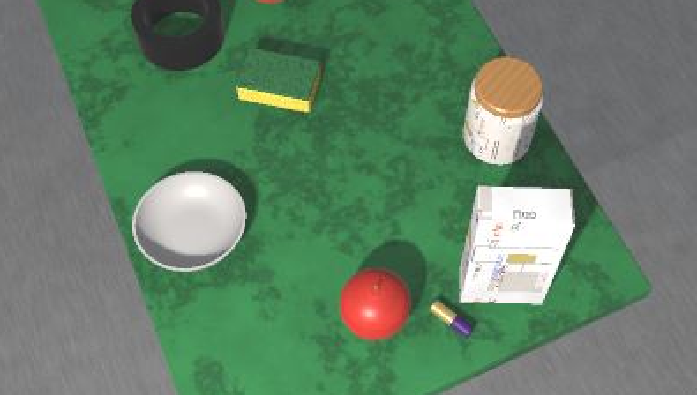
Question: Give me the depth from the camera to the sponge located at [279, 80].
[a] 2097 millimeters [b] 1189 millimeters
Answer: [b] 1189 millimeters

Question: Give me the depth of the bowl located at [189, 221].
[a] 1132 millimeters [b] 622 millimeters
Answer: [a] 1132 millimeters

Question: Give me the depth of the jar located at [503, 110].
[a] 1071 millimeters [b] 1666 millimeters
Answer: [a] 1071 millimeters

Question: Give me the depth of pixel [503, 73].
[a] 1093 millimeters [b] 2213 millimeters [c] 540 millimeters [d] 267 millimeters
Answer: [a] 1093 millimeters

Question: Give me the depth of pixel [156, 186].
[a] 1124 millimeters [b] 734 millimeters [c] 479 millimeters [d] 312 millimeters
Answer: [a] 1124 millimeters

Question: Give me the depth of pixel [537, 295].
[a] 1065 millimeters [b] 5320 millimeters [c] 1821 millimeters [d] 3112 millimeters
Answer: [a] 1065 millimeters

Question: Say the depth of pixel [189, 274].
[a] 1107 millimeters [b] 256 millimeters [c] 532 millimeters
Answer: [a] 1107 millimeters

